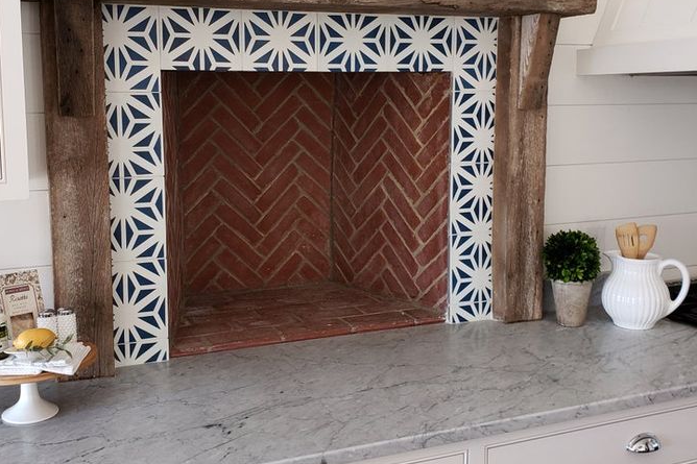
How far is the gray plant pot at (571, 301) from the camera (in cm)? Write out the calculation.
Edge pixels: (571, 282), (571, 328)
Actual size ≈ 11.2 cm
Size in pixels = 328 - 282 = 46 px
Focal length ≈ 830 px
Depth = focal length · actual size / size in pixels = 830 · 11.2 / 46 = 202.1 cm
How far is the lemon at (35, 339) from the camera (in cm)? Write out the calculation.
Edge pixels: (13, 340), (56, 340)
Actual size ≈ 7.7 cm
Size in pixels = 56 - 13 = 43 px
Depth = focal length · actual size / size in pixels = 830 · 7.7 / 43 = 148.6 cm
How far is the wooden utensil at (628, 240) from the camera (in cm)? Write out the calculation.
Edge pixels: (628, 222), (632, 259)
Actual size ≈ 8.9 cm
Size in pixels = √((632 - 628)² + (259 - 222)²) = 37 px
Depth = focal length · actual size / size in pixels = 830 · 8.9 / 37 = 199.6 cm
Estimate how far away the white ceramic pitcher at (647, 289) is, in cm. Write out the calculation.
Edge pixels: (601, 291), (688, 291)
Actual size ≈ 20.9 cm
Size in pixels = 688 - 601 = 87 px
Depth = focal length · actual size / size in pixels = 830 · 20.9 / 87 = 199.4 cm
